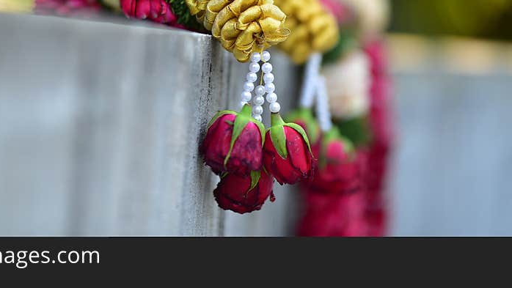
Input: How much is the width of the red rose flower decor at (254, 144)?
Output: 4.8 cm
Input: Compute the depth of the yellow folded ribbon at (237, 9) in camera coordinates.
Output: 49.3 cm
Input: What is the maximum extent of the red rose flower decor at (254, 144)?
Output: 7.1 cm
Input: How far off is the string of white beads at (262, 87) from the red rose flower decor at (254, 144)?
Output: 3.6 cm
